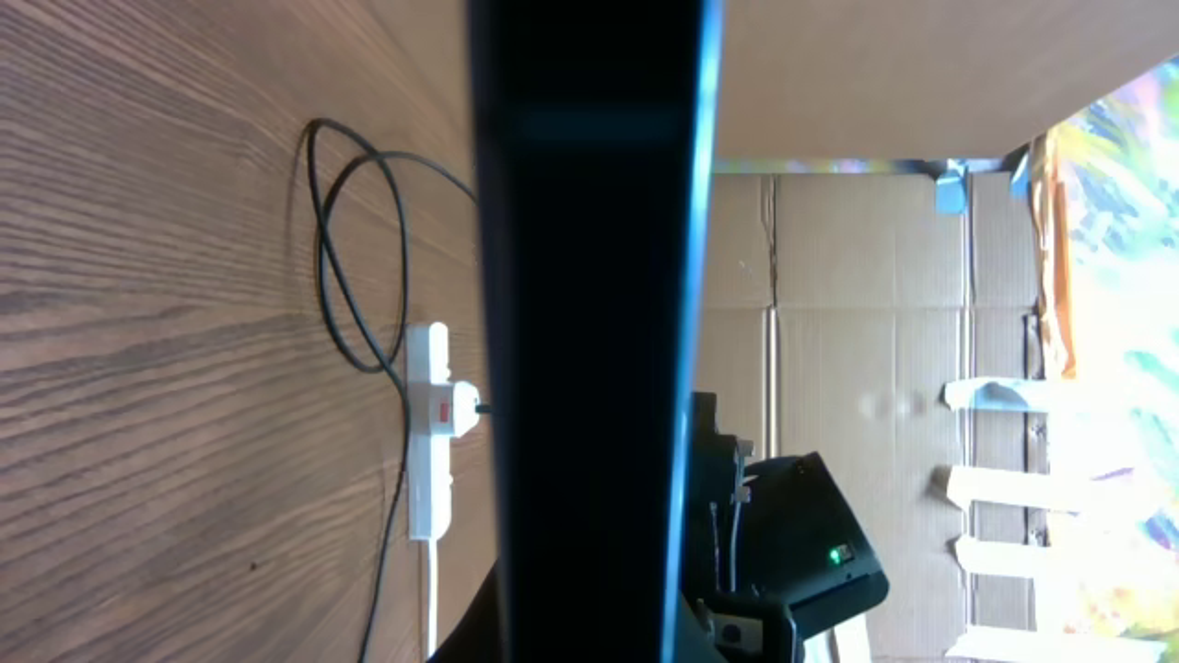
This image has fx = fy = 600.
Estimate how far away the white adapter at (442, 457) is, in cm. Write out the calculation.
Real span: about 20.6 cm
Edge pixels: (440, 323), (444, 532)
Span in the image = sqrt((444 - 440)^2 + (532 - 323)^2) = 209 px
Depth = focal length * real span / span in the image = 600 * 20.6 / 209 = 59.1 cm
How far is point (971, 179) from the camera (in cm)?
91.9
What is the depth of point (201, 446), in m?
0.286
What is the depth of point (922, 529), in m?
0.933
